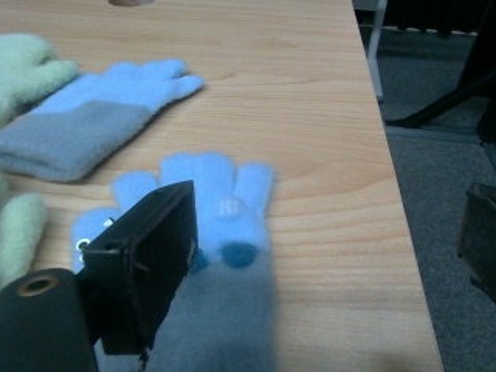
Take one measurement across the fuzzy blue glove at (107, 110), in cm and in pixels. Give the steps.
Actual span ~ 12.5 cm
Endpoints: (9, 170), (184, 64)
Span in the image = sqrt((184 - 9)**2 + (170 - 64)**2) = 205 px
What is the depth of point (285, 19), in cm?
35.1
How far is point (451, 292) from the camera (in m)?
0.783
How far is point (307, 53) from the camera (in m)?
0.293
